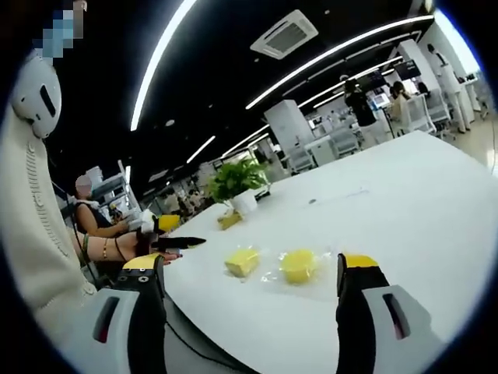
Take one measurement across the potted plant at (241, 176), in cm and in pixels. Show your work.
True size ≈ 27.9 cm
Edge pixels: (229, 201), (250, 159)
Apparent size = √((250 − 229)² + (201 − 159)²) = 47 px
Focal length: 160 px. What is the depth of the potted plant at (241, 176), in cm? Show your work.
Depth = focal length × true size / apparent size = 160 × 27.9 / 47 = 95.0 cm
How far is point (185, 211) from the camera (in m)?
5.519
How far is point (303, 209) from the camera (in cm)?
62.6
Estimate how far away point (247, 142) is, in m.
5.701
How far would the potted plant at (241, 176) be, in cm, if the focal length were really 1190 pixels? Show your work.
Depth = focal length × true size / apparent size = 1190 × 27.9 / 47 = 706.4 cm
